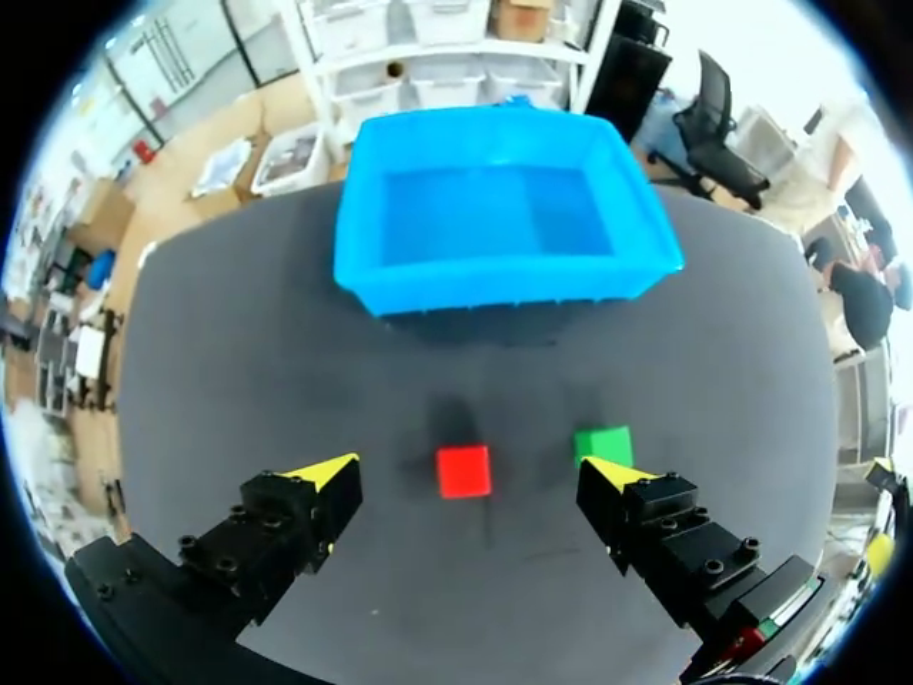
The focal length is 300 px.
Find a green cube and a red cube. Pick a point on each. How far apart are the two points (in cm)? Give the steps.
Green cube: at (602, 447), depth ≈ 17.7 cm
Red cube: at (464, 468), depth ≈ 17.2 cm
Gap in the image plane ≈ 9.1 cm
Depth gap = 17.7 - 17.2 = 0.5 cm
Straight-line distance = √(gap in the image plane² + depth gap²) = √(9.1² + 0.5²) = 9.1 cm
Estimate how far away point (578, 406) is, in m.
0.212
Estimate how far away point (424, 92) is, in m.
0.887
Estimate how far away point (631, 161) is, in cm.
19.1
